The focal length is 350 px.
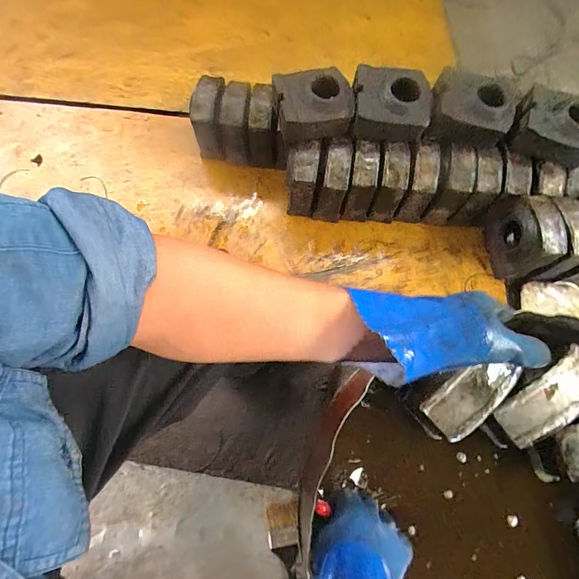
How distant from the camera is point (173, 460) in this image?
764 mm

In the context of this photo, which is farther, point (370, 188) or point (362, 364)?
point (370, 188)

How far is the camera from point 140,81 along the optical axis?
47.82 inches

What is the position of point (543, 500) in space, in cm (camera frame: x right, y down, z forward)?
(34.2, 28.5, 47.7)

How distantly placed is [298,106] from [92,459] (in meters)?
0.82

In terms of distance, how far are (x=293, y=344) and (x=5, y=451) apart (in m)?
0.20

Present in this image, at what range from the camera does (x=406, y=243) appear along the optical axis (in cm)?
101.5

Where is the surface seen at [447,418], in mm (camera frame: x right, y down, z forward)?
(200, 164, 446)

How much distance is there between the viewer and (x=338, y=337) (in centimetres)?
29.2

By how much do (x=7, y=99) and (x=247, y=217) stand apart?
3.031 feet

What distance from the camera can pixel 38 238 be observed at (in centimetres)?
21.3

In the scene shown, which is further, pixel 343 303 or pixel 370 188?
pixel 370 188

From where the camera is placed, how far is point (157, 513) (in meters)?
0.73

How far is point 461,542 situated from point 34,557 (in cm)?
47.9

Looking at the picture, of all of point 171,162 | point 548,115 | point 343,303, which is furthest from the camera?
point 171,162

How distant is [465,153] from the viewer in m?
0.88

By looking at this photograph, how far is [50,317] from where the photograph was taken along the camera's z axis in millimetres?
214

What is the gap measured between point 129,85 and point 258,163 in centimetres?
58.5

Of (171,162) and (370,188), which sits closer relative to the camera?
(370,188)

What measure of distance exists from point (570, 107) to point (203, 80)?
93.2 cm

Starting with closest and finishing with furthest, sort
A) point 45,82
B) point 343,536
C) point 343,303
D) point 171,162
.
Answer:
point 343,303 < point 343,536 < point 171,162 < point 45,82

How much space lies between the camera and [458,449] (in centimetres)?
49.8

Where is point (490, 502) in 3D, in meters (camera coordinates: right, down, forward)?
(0.270, 0.286, 0.474)
